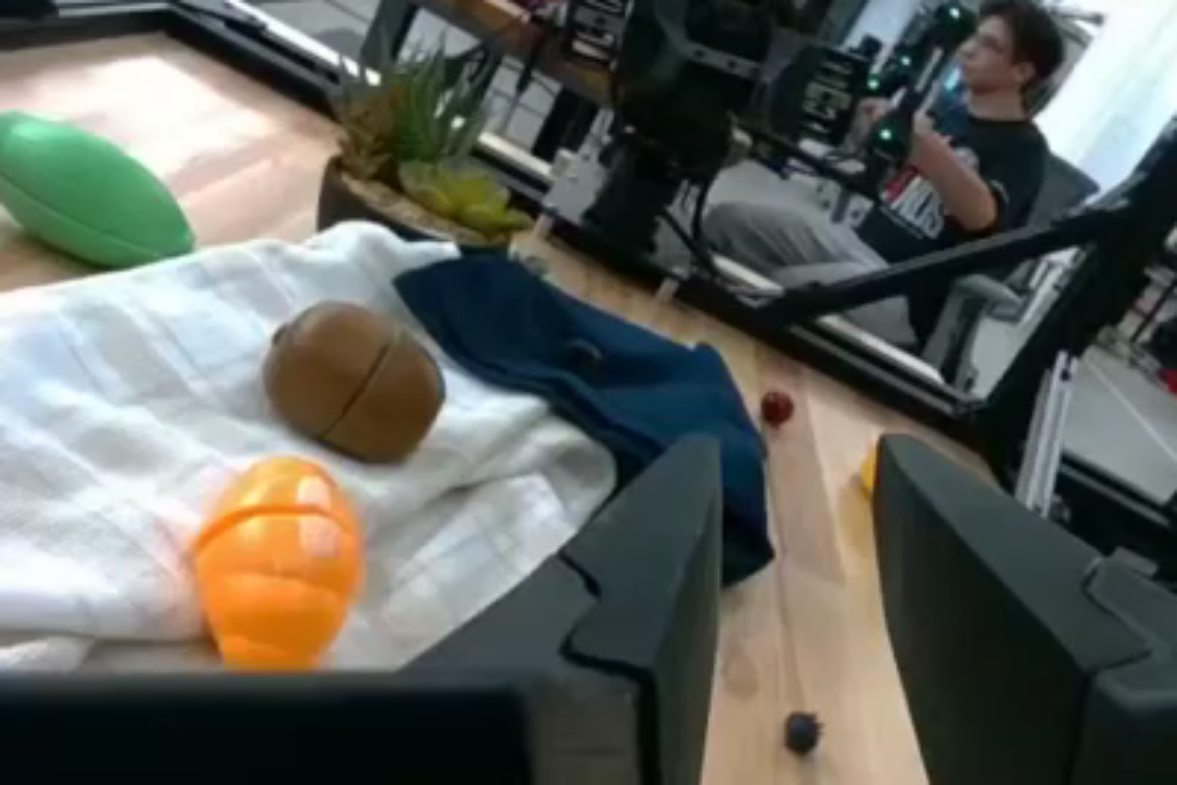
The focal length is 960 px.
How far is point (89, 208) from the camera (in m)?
0.394
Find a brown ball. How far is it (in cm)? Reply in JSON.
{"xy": [349, 373], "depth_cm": 35.4}
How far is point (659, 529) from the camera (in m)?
0.080
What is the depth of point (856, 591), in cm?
50.6
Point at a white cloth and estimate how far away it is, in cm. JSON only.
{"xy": [22, 429], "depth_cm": 27.2}
